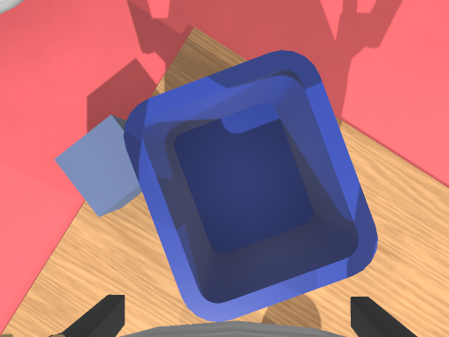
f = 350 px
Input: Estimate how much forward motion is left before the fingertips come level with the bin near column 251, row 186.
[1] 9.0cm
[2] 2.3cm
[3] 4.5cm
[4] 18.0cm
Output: 1
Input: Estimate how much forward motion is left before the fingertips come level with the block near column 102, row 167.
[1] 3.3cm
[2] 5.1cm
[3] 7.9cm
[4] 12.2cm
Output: 2
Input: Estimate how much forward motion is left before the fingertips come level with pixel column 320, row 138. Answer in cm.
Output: 1.1cm
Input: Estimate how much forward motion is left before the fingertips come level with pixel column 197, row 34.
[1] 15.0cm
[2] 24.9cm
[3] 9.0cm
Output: 3
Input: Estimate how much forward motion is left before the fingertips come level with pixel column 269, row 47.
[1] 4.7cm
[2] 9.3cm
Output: 2
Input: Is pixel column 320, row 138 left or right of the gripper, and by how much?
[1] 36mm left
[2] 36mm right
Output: 2
